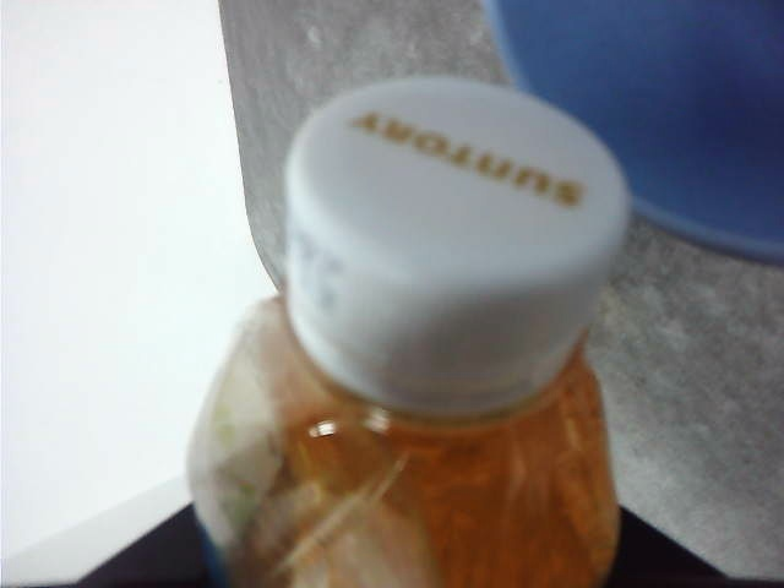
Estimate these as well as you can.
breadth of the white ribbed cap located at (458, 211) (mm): 115
